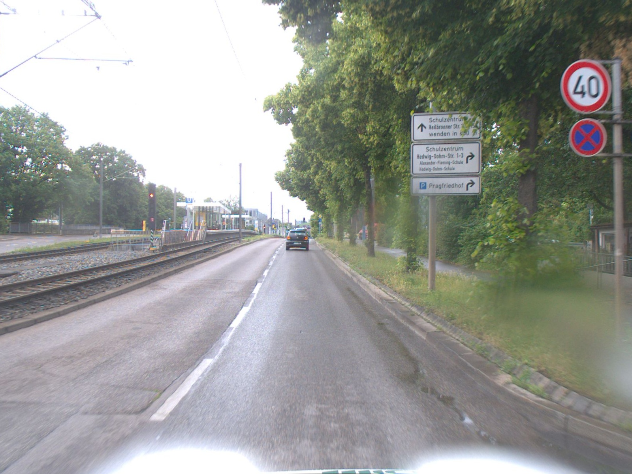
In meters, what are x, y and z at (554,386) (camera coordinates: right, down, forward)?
(2.27, 1.35, 5.98)

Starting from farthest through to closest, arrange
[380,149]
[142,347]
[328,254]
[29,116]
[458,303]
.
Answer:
[29,116]
[328,254]
[380,149]
[458,303]
[142,347]

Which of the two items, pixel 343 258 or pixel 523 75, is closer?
pixel 523 75

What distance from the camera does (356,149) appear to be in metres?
31.9

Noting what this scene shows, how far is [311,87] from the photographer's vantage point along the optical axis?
20.3 metres

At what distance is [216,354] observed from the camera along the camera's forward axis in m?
8.48

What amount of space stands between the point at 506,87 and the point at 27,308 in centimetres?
934

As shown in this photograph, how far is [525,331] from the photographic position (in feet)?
27.8

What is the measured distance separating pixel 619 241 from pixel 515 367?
108 feet

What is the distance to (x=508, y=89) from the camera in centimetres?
1066

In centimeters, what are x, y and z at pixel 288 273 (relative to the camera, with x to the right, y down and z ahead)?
(-101, 130, 2383)

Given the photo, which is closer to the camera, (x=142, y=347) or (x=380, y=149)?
(x=142, y=347)

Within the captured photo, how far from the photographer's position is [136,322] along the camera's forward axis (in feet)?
37.2

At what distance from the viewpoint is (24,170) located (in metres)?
78.3

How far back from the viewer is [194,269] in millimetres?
24450

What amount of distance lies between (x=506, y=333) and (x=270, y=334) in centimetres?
385

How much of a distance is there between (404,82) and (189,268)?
14.2m

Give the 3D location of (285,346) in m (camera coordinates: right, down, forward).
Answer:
(-0.44, 1.53, 9.36)

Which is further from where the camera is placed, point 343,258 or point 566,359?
point 343,258

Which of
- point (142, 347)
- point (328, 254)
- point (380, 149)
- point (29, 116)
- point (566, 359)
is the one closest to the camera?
point (566, 359)

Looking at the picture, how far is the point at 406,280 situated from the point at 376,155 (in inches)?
591

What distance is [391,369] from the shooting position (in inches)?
307

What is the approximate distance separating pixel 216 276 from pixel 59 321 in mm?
10807
